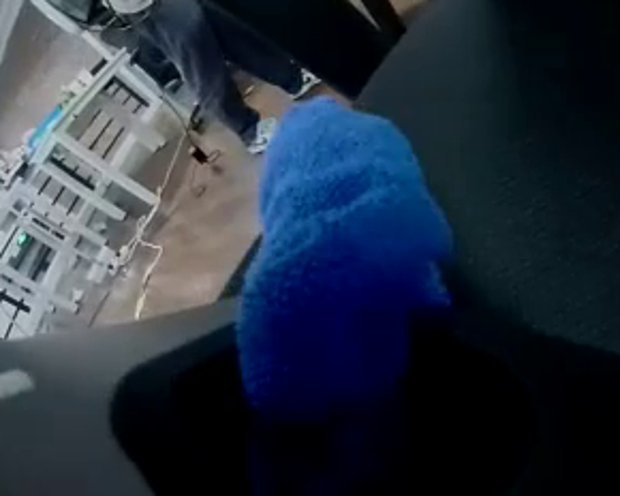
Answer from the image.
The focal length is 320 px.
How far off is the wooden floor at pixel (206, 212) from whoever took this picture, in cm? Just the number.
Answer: 147.8
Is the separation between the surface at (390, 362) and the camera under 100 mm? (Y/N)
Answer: Y
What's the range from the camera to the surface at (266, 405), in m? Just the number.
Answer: 0.083
